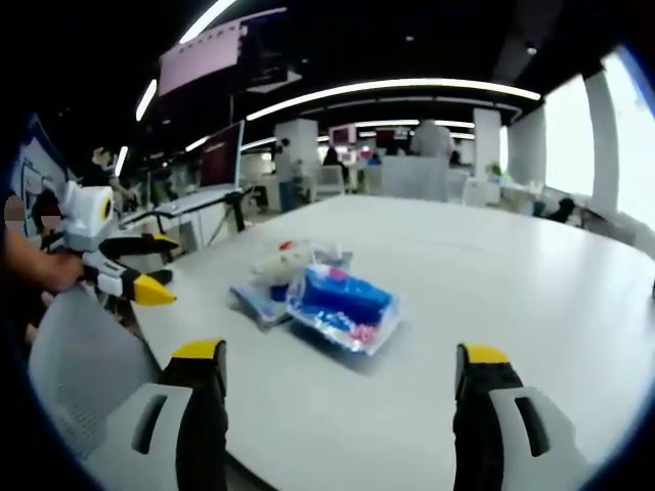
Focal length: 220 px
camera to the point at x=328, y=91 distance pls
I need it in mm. 3506 millimeters
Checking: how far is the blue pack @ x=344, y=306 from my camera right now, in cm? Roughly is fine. 25 centimeters
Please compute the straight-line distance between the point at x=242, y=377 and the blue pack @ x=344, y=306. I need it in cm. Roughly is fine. 15 centimeters
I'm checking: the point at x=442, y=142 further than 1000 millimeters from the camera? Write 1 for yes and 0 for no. 1
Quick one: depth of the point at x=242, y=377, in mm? 194 millimeters
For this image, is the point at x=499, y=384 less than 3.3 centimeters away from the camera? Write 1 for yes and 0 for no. 0
